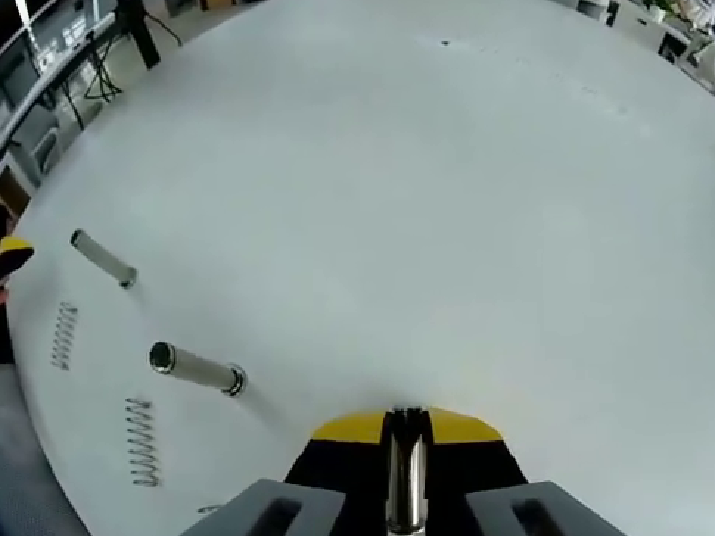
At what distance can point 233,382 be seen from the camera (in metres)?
0.135

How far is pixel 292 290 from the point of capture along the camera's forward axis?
6.45 inches

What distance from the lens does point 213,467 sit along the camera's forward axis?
0.406 ft

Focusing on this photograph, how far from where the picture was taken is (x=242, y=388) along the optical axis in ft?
0.466

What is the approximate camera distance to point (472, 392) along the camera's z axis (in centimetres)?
12.9

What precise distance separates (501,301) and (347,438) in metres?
0.106

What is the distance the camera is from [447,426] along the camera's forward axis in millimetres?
86

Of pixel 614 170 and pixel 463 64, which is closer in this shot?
pixel 614 170

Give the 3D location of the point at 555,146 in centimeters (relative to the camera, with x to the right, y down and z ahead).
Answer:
(15.3, -10.0, 19.9)

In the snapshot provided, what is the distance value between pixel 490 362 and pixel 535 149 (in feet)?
0.549

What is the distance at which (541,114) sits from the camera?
220mm

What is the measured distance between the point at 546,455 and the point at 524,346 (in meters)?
0.058

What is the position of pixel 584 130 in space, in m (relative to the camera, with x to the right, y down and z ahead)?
(0.201, -0.130, 0.209)

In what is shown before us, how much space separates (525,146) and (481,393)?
182 millimetres

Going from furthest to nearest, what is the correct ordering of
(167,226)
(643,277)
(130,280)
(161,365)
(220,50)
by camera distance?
(220,50)
(167,226)
(130,280)
(643,277)
(161,365)

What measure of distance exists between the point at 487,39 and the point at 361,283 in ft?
1.248

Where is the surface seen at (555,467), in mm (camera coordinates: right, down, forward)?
(92, 97, 105)

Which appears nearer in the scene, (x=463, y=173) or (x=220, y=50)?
(x=463, y=173)

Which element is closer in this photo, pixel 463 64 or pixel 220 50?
pixel 463 64

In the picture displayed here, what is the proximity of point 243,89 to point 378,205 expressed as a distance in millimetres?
224

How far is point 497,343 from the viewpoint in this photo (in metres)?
0.138

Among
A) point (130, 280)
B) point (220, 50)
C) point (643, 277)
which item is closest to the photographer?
point (643, 277)

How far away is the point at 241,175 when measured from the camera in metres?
0.210
